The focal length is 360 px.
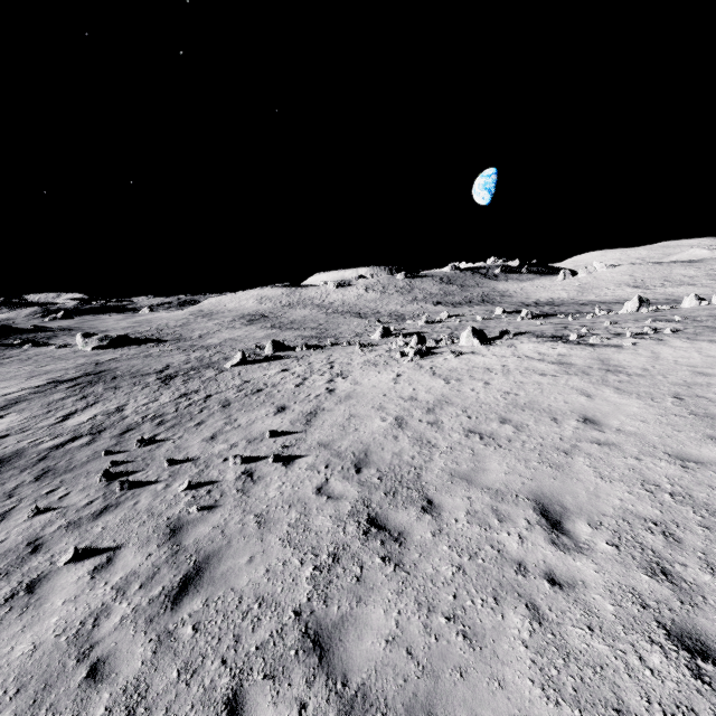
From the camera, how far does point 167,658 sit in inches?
173

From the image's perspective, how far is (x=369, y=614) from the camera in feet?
15.1

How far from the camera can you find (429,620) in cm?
441

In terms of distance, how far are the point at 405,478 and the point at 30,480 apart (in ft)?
36.5

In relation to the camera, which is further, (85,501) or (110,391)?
(110,391)

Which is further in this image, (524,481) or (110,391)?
(110,391)

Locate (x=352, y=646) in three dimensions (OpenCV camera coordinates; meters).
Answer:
(-0.06, 3.40, 4.23)

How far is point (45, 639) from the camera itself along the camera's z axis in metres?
4.89

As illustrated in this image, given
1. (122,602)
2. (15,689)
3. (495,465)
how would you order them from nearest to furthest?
(15,689)
(122,602)
(495,465)

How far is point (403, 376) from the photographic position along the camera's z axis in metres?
16.3

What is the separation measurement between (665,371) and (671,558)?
8199 millimetres

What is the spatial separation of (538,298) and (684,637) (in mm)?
77636

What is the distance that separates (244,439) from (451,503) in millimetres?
7254

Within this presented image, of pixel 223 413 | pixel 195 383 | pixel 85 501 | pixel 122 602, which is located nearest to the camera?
pixel 122 602

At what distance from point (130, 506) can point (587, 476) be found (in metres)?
9.70

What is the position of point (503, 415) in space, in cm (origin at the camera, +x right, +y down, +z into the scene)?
(406, 160, 996)

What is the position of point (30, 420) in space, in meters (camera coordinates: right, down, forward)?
(-16.52, 3.14, 18.08)

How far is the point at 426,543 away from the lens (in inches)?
225

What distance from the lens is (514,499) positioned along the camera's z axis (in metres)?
6.41

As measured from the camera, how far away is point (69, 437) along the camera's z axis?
14.4 m

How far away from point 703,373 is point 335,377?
1391cm

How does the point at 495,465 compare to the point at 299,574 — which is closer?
the point at 299,574

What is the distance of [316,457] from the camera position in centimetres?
933
